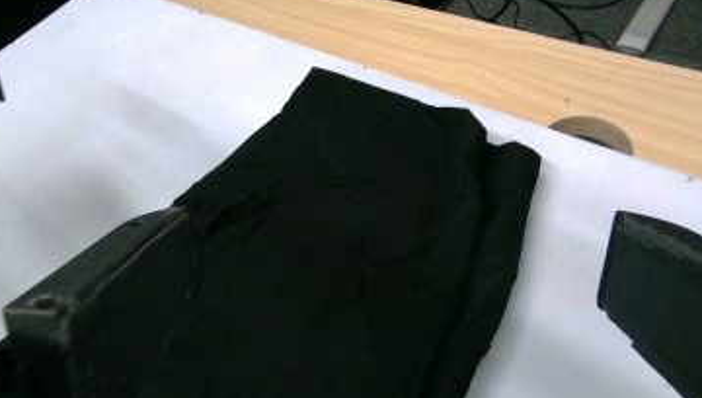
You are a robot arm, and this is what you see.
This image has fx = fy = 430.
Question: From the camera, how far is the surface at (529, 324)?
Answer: 7.1 in

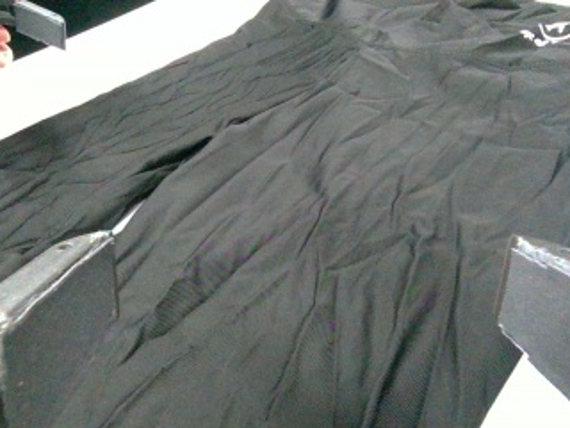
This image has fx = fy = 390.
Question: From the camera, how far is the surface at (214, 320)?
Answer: 6.6 in

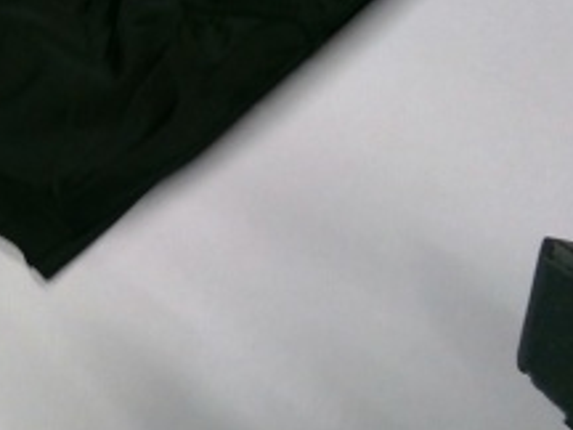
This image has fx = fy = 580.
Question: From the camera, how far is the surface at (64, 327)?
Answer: 5.9 in

